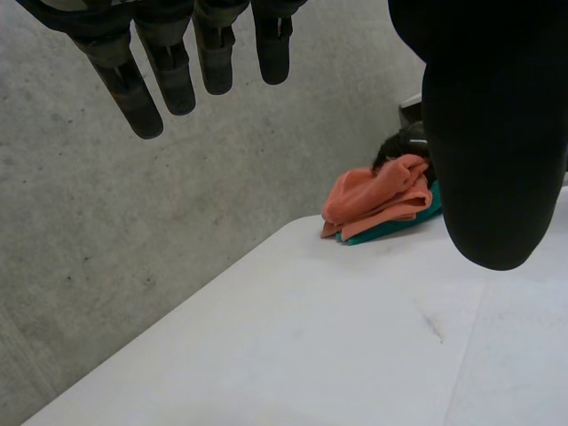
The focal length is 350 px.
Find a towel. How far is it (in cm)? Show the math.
Position in the image: (366, 199)
Edge pixels: (322, 213), (426, 181)
Size in the image = sqrt((426 - 322)^2 + (213 - 181)^2) = 109 px
Real size: about 19.8 cm
Distance from the camera = focal length * real size / size in the image = 350 * 19.8 / 109 = 63.6 cm
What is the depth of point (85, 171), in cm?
60.3
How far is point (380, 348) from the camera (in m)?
0.350
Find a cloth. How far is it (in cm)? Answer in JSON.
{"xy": [391, 226], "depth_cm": 61.0}
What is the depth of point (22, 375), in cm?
50.6
